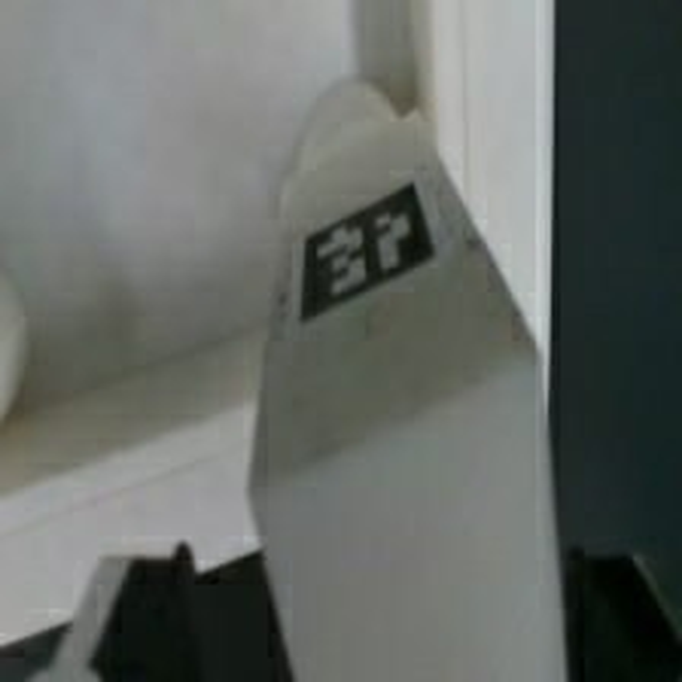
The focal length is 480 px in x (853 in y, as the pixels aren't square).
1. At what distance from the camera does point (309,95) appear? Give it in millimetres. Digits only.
135
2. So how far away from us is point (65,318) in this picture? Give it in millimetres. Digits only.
144
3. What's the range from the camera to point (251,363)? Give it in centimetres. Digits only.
13.8
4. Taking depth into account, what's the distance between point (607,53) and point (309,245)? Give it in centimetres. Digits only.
10.9
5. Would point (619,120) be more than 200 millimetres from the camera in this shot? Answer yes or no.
No.
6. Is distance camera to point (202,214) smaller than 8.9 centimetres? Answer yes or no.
No.
